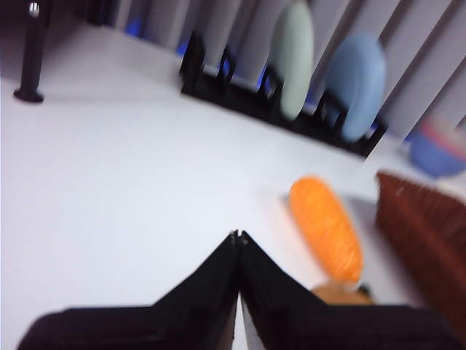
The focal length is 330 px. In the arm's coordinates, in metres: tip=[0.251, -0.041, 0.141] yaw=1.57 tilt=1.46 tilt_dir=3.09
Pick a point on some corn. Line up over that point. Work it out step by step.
Corn: at (325, 227)
Where the gripper would land: below the image
Error right in the image ≈ 0.127 m
Error up in the image ≈ 0.164 m
Image right, in the arm's axes = (cos(yaw), sin(yaw)) = (cos(1.57), sin(1.57)) = (0.001, 1.000)
Image up, in the arm's axes = (-sin(yaw), cos(yaw)) = (-1.000, 0.001)
Move = error right · image right + error up · image up = 0.127 · (0.001, 1.000) + 0.164 · (-1.000, 0.001) = (-0.164, 0.127) m
Goal = tip + move = (0.251, -0.041) + (-0.164, 0.127) = (0.087, 0.086) m
Length of the move = √((-0.164)² + 0.127²) = 0.207 m
Lined up before moving (within 0.02 m)? 0.207 ≥ 0.02, so no
